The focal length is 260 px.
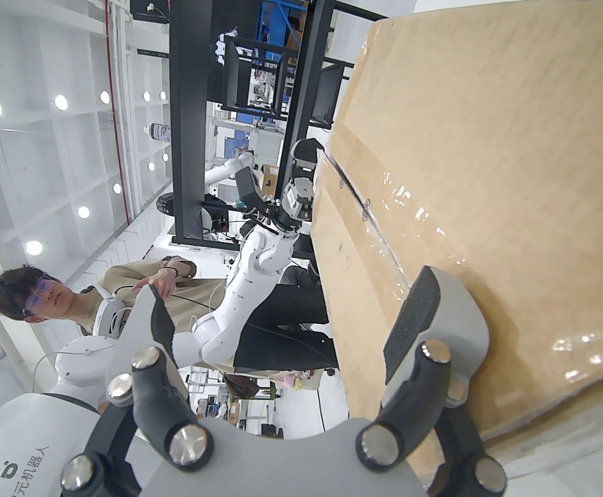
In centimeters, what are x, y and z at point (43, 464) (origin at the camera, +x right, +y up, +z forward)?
(-32.7, -27.3, 28.3)

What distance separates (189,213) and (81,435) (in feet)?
2.041

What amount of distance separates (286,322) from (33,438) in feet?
2.244

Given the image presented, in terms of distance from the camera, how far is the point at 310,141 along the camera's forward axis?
462mm

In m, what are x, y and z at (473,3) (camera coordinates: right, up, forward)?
(0.234, 0.333, 0.327)

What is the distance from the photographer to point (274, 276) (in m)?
0.622

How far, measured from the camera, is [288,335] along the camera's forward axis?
2.895 feet

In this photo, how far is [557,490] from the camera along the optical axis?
170 millimetres

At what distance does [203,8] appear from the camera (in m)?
0.673

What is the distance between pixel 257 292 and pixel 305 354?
1.248 feet

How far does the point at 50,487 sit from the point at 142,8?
3.819 metres

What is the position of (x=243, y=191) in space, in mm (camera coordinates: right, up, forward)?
(-97, 91, 429)

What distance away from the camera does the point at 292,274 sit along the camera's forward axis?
1462mm

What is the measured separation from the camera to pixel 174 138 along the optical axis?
0.666m

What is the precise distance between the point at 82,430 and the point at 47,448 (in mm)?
50

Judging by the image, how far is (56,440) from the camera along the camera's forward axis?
31.5cm

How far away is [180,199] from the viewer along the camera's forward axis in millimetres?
746
